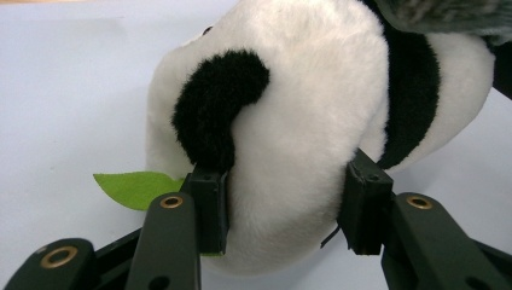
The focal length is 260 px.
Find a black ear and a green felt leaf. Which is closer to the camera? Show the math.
Black ear: at (226, 83), depth ≈ 8.2 cm
Green felt leaf: at (134, 187), depth ≈ 12.3 cm
Comparison: 8.2 < 12.3
Answer: black ear
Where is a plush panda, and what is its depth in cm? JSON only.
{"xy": [303, 83], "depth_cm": 8.0}
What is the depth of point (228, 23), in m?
0.088
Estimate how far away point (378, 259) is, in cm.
18.9
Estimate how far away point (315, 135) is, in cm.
8.1
